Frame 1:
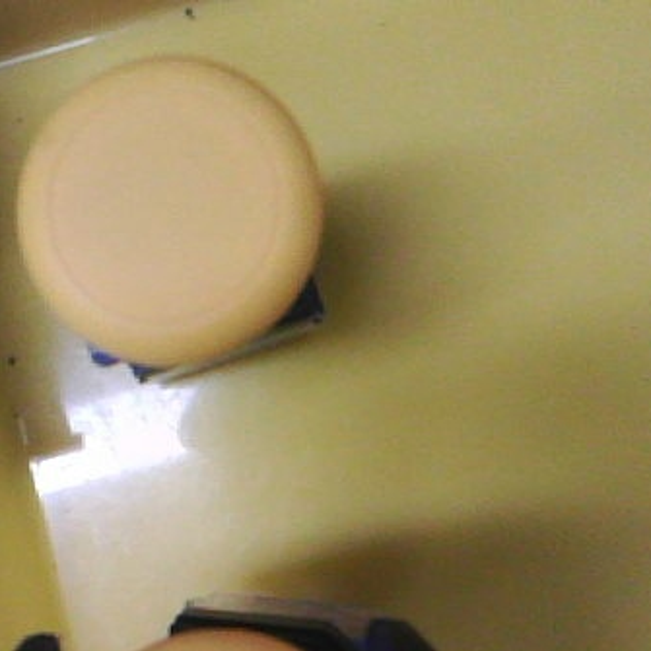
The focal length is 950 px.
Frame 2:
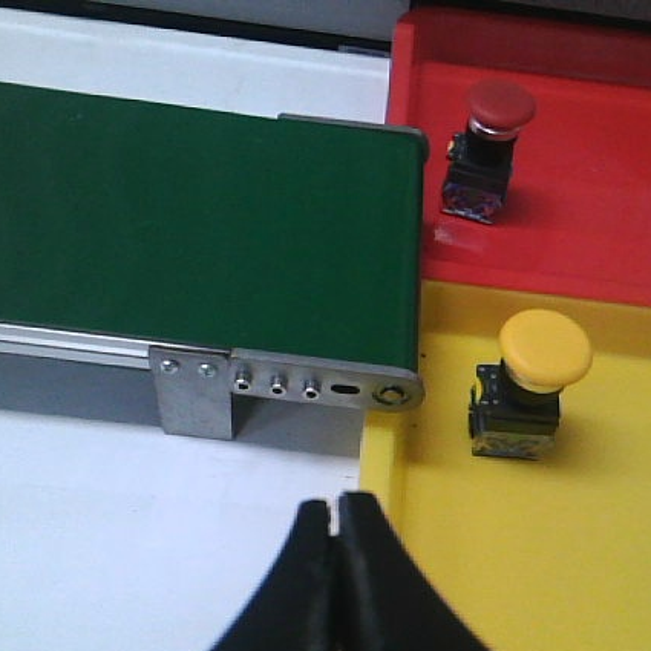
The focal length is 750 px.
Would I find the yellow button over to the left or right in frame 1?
left

